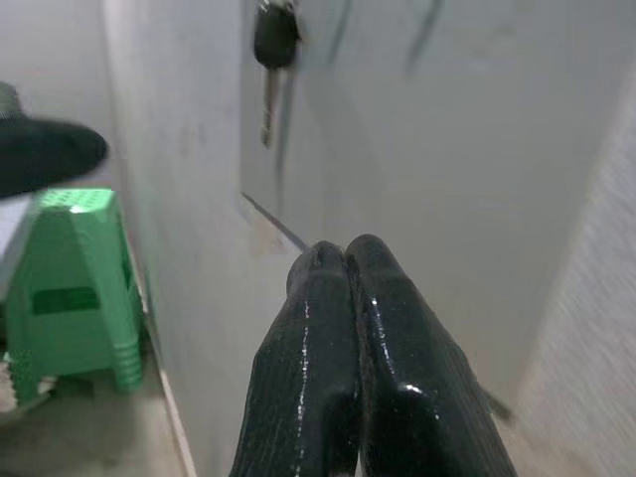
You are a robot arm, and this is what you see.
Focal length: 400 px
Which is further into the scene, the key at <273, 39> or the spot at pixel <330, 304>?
key at <273, 39>

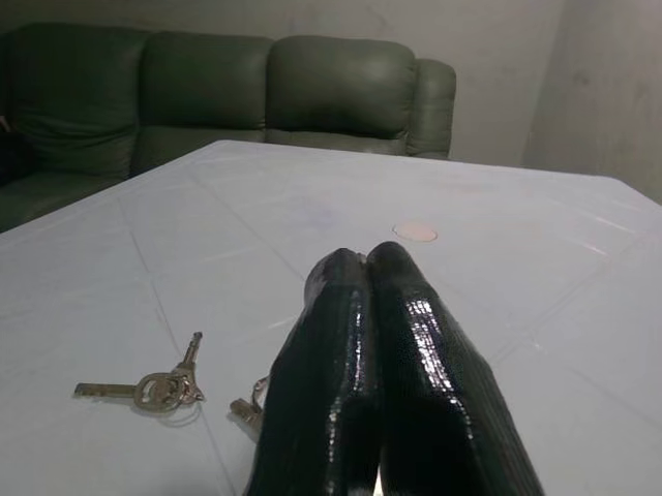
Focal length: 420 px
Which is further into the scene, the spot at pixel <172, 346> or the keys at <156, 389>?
spot at pixel <172, 346>

